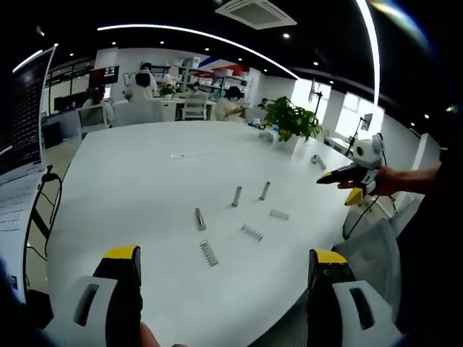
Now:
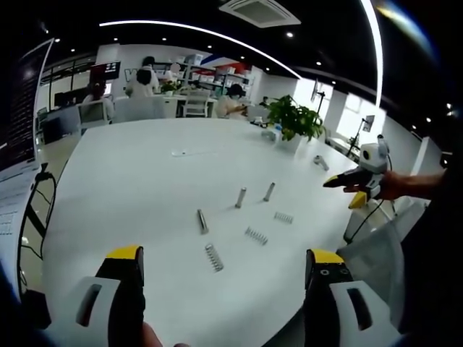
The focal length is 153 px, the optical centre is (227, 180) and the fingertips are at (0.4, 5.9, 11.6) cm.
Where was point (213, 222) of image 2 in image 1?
[210, 220]
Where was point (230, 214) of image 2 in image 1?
[227, 212]
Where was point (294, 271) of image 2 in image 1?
[292, 269]
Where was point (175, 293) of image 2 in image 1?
[172, 289]
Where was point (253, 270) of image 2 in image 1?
[248, 265]
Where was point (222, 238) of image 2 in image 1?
[218, 235]
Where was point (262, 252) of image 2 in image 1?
[257, 249]
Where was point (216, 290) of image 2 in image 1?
[213, 288]
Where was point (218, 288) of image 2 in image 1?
[214, 286]
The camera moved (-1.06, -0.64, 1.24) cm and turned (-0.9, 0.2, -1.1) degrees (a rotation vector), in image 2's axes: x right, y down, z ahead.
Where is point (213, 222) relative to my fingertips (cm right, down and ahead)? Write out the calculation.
Match in image 1: (210, 220)
Lens distortion: small
Without the rotation = (210, 220) rotated by (0.9, -0.2, 1.1) degrees = (209, 217)
Disparity in y = 217 - 222 = -5 px, too small to triangulate
Depth by eye: about 32.5 cm
Right of the camera: about -3.0 cm
Down from the camera: about 9.4 cm
Offset = (right, down, depth) - fingertips = (-3.0, 9.4, 32.5) - (0.4, 5.9, 11.6) = (-3.4, 3.5, 20.9) cm
Would the fingertips close on that exact spot? no
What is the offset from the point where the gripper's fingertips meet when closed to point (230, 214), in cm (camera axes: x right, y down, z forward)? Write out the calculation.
Match in image 1: (227, 212)
Lens distortion: small
Without the rotation = (227, 212) rotated by (0.9, -0.2, 1.1) degrees = (226, 209)
Disparity in y = 209 - 214 = -5 px, too small to triangulate
Depth by eye: about 35.6 cm
Right of the camera: about 0.7 cm
Down from the camera: about 8.1 cm
Offset = (right, down, depth) - fingertips = (0.7, 8.1, 35.6) - (0.4, 5.9, 11.6) = (0.3, 2.2, 24.0) cm
Would the fingertips close on that exact spot? no
